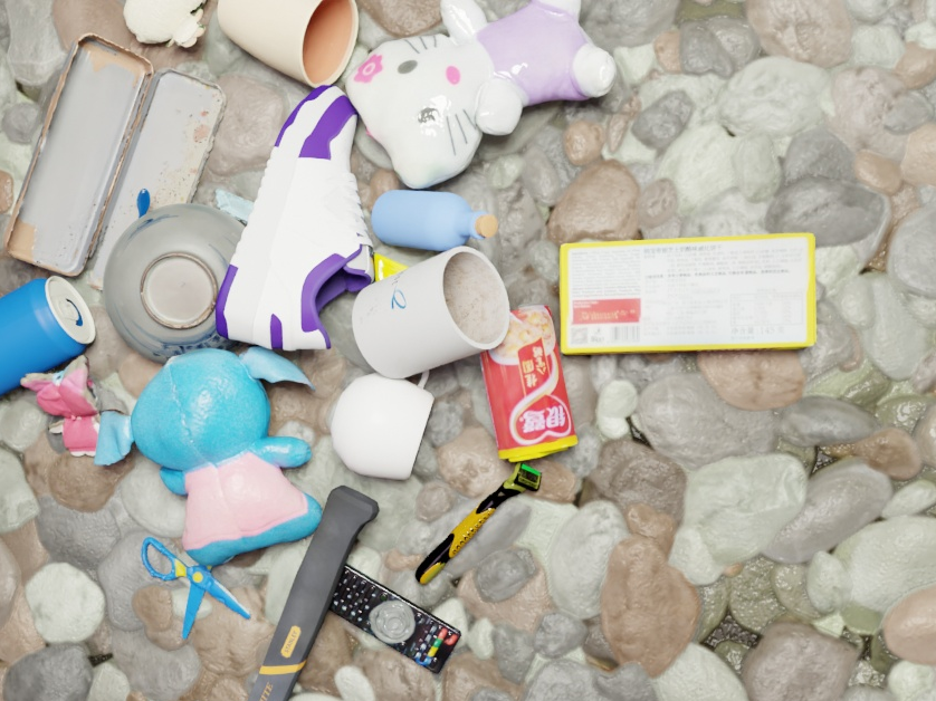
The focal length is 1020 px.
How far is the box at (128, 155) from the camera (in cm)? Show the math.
Endpoints: (146, 59), (65, 276)
Physical span ~ 21.4 cm
Apparent span = sqrt((146 - 65)**2 + (276 - 59)**2) = 232 px
Distance = focal length * physical span / apparent span = 1020 * 21.4 / 232 = 94.1 cm
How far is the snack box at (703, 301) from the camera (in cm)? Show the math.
Endpoints: (559, 296), (816, 290)
Physical span ~ 21.2 cm
Apparent span = sqrt((816 - 559)**2 + (296 - 290)**2) = 257 px
Distance = focal length * physical span / apparent span = 1020 * 21.2 / 257 = 84.1 cm
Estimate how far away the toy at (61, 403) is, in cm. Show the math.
Endpoints: (62, 373), (92, 457)
Physical span ~ 8.3 cm
Apparent span = sqrt((92 - 62)**2 + (457 - 373)**2) = 89 px
Distance = focal length * physical span / apparent span = 1020 * 8.3 / 89 = 95.1 cm
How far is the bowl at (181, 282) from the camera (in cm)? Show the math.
Endpoints: (165, 205), (165, 361)
Physical span ~ 13.7 cm
Apparent span = 361 - 205 = 156 px
Distance = focal length * physical span / apparent span = 1020 * 13.7 / 156 = 89.6 cm
